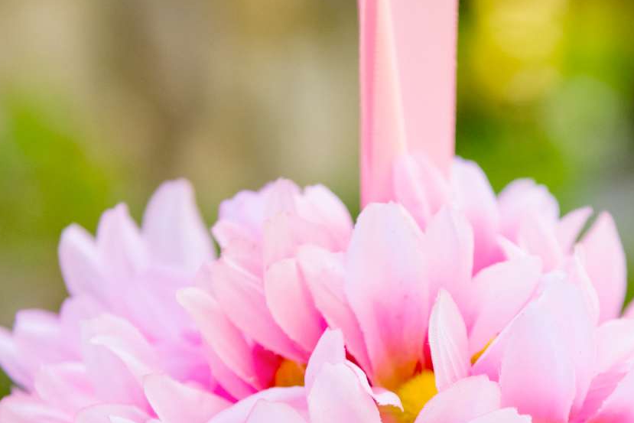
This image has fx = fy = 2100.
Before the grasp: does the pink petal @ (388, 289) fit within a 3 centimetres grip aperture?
yes

